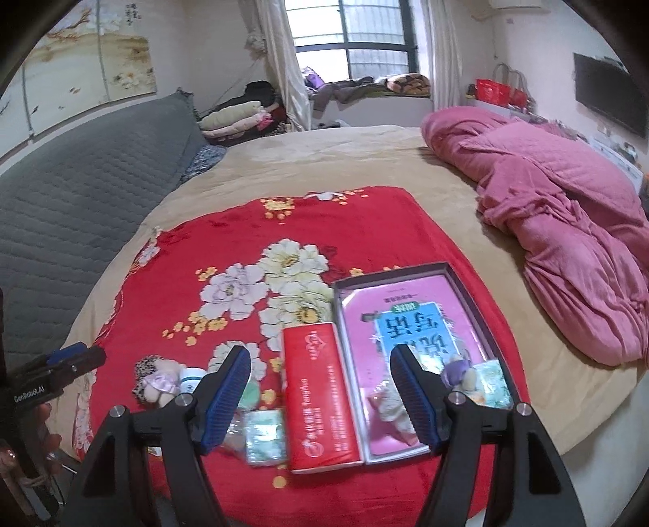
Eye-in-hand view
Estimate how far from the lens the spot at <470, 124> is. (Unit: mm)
701 mm
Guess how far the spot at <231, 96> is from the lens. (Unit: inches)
74.8 in
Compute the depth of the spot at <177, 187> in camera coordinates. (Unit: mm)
1144 mm
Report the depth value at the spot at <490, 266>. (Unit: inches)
18.0 in
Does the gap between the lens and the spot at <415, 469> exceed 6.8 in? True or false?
True
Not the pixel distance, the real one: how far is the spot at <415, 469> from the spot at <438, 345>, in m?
0.192 m
